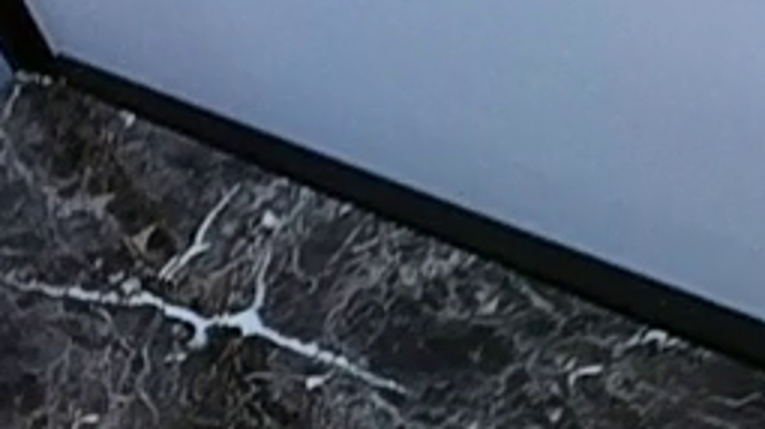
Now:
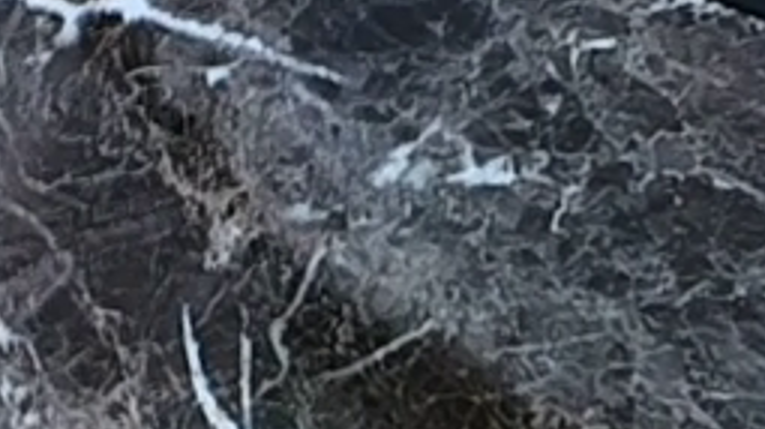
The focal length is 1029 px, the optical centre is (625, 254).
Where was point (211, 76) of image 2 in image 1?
[310, 383]
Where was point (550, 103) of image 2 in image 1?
[553, 414]
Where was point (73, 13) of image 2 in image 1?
[202, 324]
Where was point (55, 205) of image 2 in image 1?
out of view
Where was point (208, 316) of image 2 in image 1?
out of view
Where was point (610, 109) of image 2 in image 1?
[595, 418]
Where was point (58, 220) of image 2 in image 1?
out of view
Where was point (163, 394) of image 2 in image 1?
out of view
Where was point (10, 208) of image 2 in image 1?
out of view
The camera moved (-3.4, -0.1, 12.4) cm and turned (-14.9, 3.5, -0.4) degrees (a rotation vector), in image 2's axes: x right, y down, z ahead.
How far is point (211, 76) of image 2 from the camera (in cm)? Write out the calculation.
Same point in image 1: (310, 383)
Lens distortion: too large to triangulate
Depth ≈ 32.1 cm
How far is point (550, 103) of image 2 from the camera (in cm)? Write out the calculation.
Same point in image 1: (553, 414)
Lens distortion: small
With the camera's turn undone = (553, 414) rotated by (14.9, -3.5, 0.4) degrees = (490, 144)
Shift in x = 490 - 550 = -60 px
Pixels from centre = 490 - 625 = -135 px
Depth = (focal length · move right - pixels from centre · move ahead) / shift = (1029 · (-3.4) - (-135) · 12.4) / (-60) = (-3498.6 - (-1674)) / (-60) = -1824.6 / (-60) = 30.4 cm
